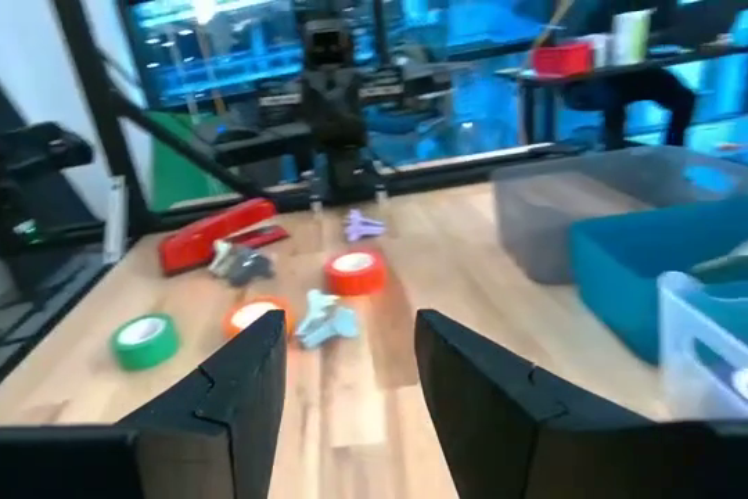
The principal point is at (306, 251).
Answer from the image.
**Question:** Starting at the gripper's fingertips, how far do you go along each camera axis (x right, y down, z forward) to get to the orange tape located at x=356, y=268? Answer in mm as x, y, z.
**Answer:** (34, 1, 371)

